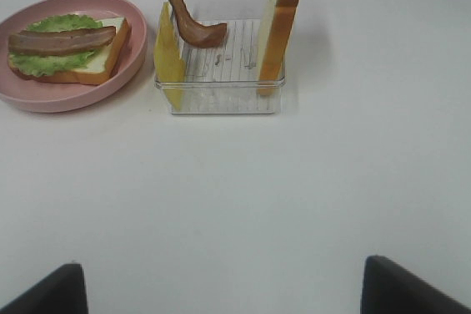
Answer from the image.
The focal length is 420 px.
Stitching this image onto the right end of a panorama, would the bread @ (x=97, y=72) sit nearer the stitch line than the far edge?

yes

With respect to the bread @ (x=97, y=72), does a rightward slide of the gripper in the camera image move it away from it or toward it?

away from it

